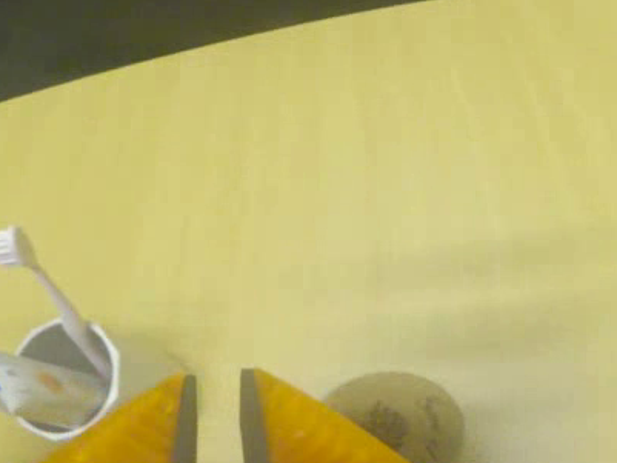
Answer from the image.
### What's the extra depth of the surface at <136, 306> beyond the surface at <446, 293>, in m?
Roughly 0.051 meters.

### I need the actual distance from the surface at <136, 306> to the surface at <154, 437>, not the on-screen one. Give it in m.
About 0.259 meters apart.

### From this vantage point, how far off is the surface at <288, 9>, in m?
It's about 0.485 meters away.

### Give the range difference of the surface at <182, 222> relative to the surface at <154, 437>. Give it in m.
Looks like 0.273 meters.

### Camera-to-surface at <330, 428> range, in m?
About 0.119 meters.

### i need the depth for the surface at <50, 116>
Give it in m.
Approximately 0.511 meters.

